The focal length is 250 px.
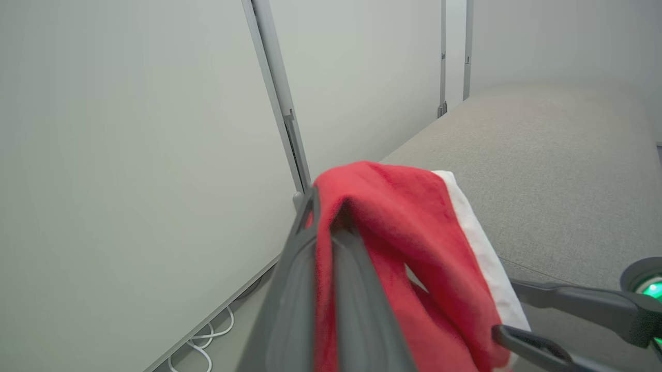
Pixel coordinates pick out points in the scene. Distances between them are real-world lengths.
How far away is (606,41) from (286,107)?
4.091ft

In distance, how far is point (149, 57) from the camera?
47.9 cm

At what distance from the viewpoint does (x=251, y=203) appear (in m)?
0.72

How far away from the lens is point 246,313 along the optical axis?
760 mm

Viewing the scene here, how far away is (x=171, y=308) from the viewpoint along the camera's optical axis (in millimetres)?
604

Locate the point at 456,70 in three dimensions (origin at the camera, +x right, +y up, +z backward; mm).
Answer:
(689, 598, -1375)

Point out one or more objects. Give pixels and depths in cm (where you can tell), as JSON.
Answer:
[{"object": "red cloth", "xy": [403, 222]}, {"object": "seat", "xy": [542, 154], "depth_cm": 51.5}]

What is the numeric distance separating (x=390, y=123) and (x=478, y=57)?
1.972 ft

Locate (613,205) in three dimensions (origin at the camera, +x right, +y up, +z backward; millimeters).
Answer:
(442, -43, -373)

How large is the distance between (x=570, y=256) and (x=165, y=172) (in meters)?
0.73

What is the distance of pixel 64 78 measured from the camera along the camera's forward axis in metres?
0.40

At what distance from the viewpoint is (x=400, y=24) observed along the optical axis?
1.05m

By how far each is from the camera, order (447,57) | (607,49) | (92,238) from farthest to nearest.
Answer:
1. (447,57)
2. (607,49)
3. (92,238)

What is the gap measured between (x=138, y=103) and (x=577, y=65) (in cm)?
153.1

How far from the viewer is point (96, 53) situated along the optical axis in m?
0.42

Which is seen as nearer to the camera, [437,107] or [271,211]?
[271,211]

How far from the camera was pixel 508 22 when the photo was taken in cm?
110.4

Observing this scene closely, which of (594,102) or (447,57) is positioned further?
(447,57)
